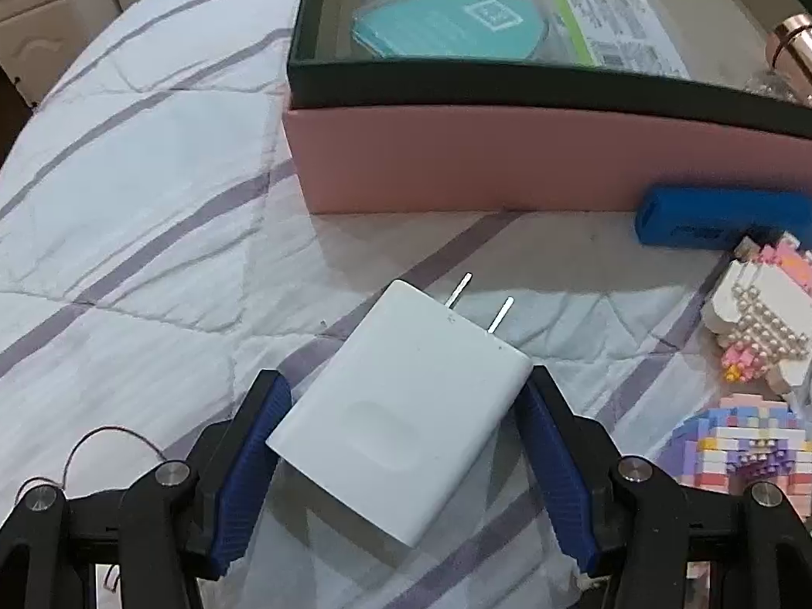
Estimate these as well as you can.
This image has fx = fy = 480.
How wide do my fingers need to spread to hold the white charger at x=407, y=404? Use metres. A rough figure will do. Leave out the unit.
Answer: 0.04
